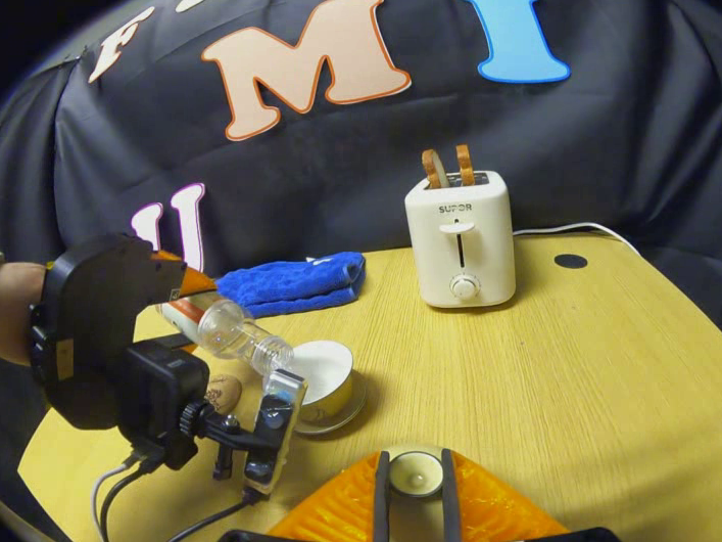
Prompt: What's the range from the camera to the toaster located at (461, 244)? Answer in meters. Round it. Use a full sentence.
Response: Along the camera's viewing axis, the toaster located at (461, 244) is 0.36 meters out.

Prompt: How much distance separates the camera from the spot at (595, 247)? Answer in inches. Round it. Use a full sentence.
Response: The spot at (595, 247) has a depth from the camera of 19 inches.

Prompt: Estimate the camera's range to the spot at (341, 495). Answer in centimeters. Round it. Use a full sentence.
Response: In this image, the depth of the spot at (341, 495) is roughly 9 centimeters.

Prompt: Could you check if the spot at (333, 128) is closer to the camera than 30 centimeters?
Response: no

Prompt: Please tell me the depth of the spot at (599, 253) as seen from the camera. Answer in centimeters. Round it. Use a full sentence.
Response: From the lens, the spot at (599, 253) is about 46 centimeters away.

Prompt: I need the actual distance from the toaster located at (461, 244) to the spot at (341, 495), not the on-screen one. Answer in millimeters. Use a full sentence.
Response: The toaster located at (461, 244) and the spot at (341, 495) are 325 millimeters apart.

